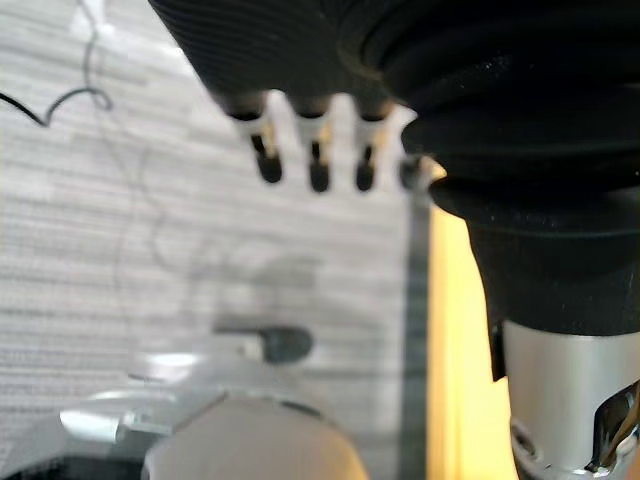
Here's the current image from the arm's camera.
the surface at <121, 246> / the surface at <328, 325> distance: 0.387m.
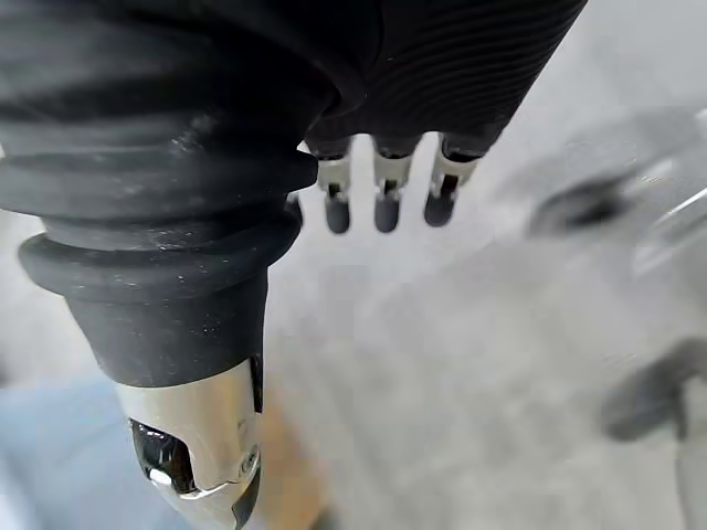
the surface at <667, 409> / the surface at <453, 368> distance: 0.302m.
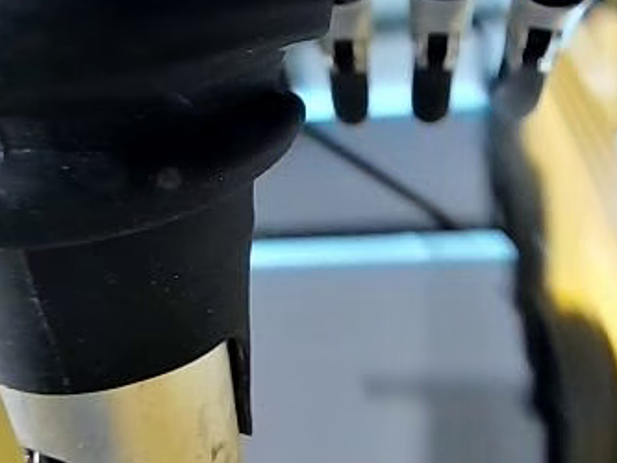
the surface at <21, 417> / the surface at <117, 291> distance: 0.025m.
